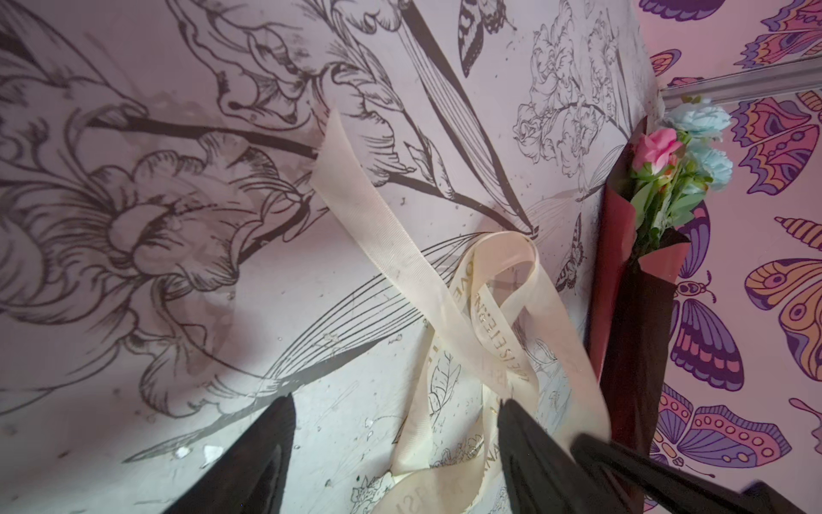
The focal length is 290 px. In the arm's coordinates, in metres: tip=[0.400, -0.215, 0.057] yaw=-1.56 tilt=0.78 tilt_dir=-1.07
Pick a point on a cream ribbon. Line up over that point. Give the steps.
Cream ribbon: at (460, 309)
Spot straight below the gripper: (323, 363)
Offset right in the image ≈ 0.093 m
Offset up in the image ≈ 0.005 m
Image right, in the arm's axes = (cos(yaw), sin(yaw)) = (cos(-1.56), sin(-1.56)) = (0.011, -1.000)
Image up, in the arm's axes = (-sin(yaw), cos(yaw)) = (1.000, 0.011)
Move = offset right · image right + offset up · image up = 0.093 · (0.011, -1.000) + 0.005 · (1.000, 0.011) = (0.006, -0.093) m
Goal = tip + move = (0.400, -0.215) + (0.006, -0.093) = (0.406, -0.308) m
Length of the move = √(0.006² + (-0.093)²) = 0.093 m
Lined up before moving (within 0.02 m)? 0.093 ≥ 0.02, so no
